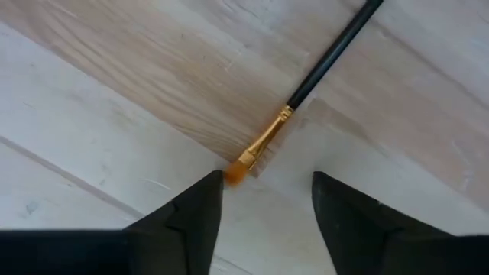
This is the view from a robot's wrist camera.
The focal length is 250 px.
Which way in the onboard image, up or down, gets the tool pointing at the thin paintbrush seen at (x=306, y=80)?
Up
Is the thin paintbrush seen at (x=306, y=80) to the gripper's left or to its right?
Right
